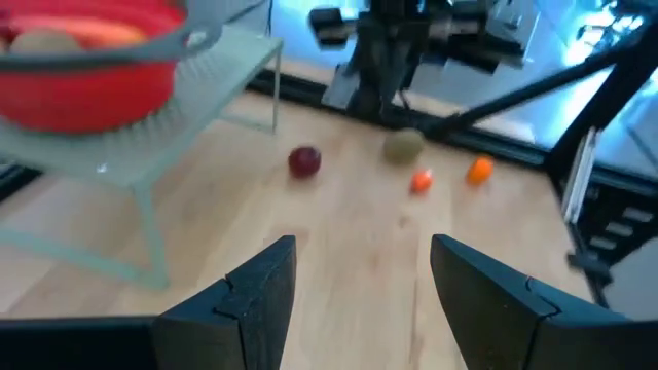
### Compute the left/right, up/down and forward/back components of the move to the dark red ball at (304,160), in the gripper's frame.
0.049 meters to the left, then 0.067 meters down, then 0.352 meters forward

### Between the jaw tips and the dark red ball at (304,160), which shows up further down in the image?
the jaw tips

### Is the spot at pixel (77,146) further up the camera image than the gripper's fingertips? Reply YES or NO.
YES

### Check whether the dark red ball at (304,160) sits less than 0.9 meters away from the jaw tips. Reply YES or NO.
YES

